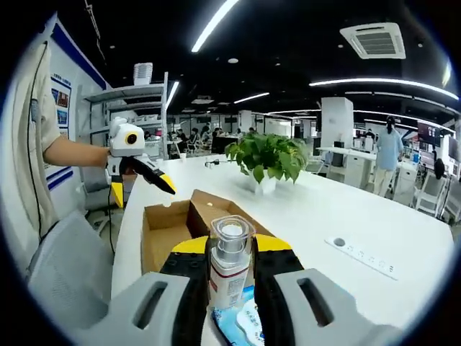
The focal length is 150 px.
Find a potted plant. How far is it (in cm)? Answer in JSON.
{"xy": [266, 157], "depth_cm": 62.9}
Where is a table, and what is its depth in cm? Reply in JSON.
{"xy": [346, 209], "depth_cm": 49.9}
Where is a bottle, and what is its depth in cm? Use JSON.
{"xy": [231, 268], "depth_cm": 8.9}
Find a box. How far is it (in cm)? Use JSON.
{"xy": [173, 225], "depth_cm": 44.7}
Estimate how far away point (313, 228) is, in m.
0.422
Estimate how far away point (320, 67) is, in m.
2.473
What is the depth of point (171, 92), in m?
4.334
